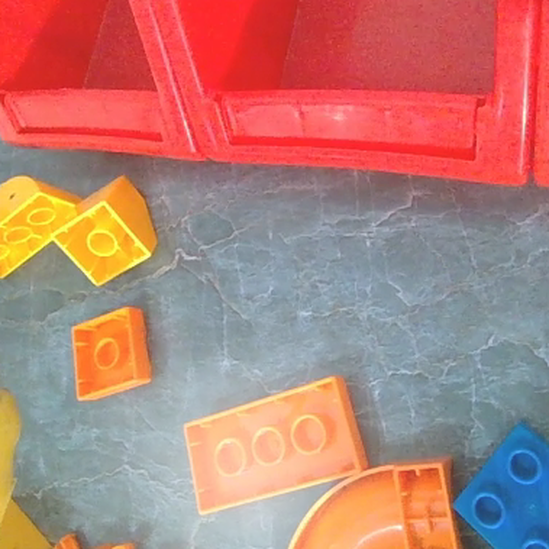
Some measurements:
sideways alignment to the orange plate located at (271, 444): Left: 0.012 m
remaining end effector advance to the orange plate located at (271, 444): 0.075 m
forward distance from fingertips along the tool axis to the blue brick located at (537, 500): 0.035 m
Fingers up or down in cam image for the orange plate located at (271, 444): Down
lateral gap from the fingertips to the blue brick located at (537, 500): Right: 0.064 m
